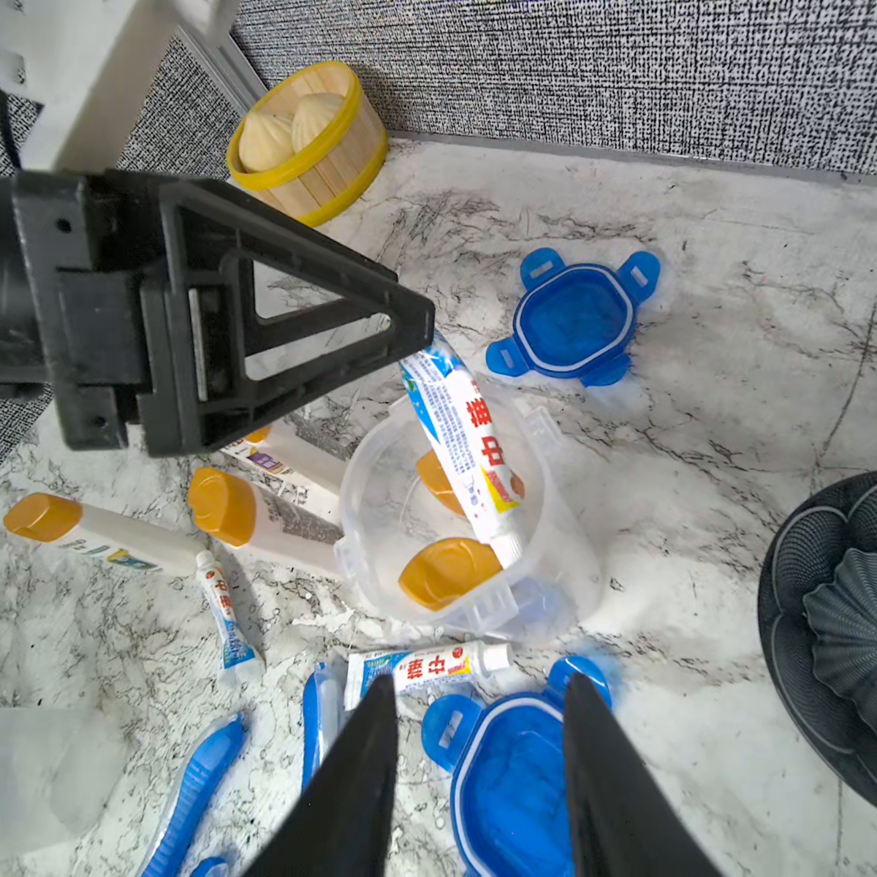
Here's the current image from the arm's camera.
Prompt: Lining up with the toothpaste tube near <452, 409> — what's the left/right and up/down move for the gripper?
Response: 1.2 centimetres to the left / 1.5 centimetres up

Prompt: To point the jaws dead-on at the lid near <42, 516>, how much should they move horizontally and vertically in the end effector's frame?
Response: 26.2 centimetres to the left / 8.7 centimetres down

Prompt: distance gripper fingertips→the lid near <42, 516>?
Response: 32.6 centimetres

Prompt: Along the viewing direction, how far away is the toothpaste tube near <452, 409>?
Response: 17.4 centimetres

